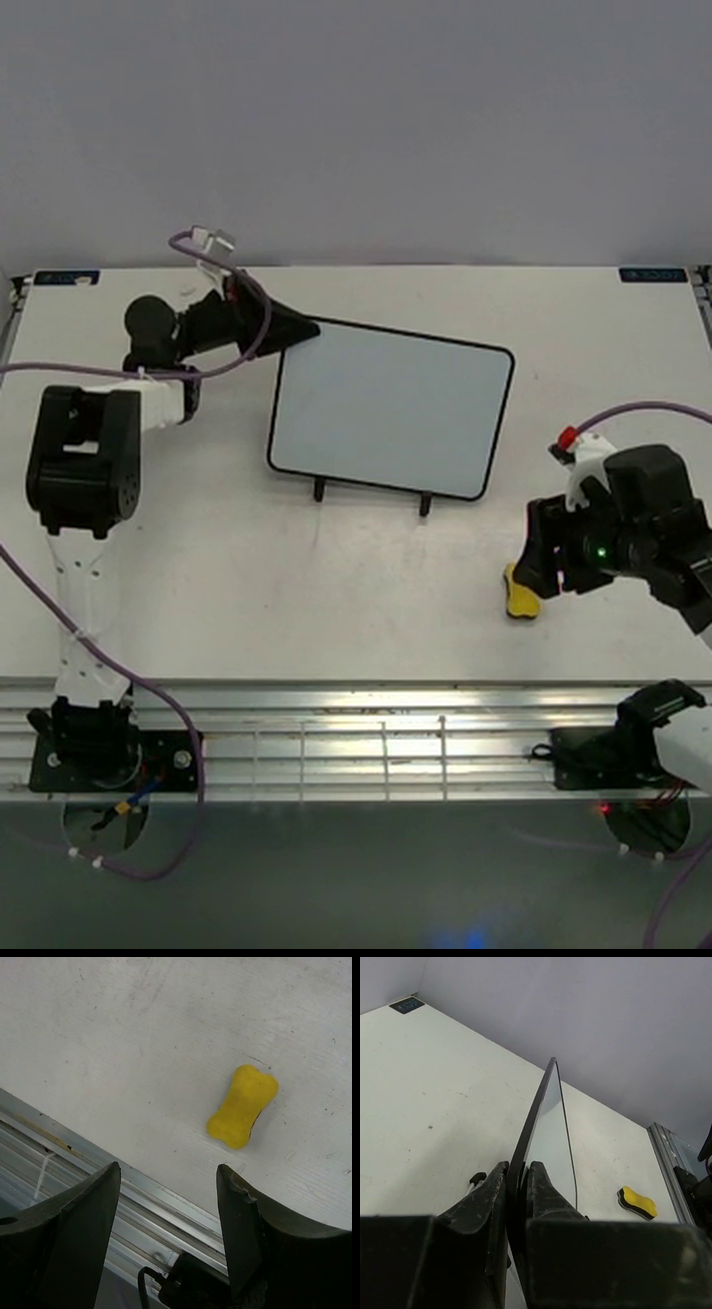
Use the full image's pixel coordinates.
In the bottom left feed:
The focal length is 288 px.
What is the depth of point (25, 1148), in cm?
36.0
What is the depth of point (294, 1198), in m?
0.272
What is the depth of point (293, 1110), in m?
0.259
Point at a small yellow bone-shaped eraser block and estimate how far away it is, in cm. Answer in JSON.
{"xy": [242, 1106], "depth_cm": 25.4}
